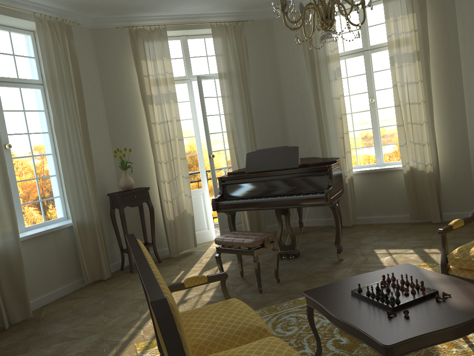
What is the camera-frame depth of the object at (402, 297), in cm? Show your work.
Opposite edges: (353, 289), (433, 297)
Physical span across the line of sight ≈ 49.7 cm
Span in pixels = sqrt((433 - 353)^2 + (297 - 289)^2) = 80 px
Focal length ≈ 410 px
Depth = focal length * physical span / span in pixels = 410 * 49.7 / 80 = 254.7 cm
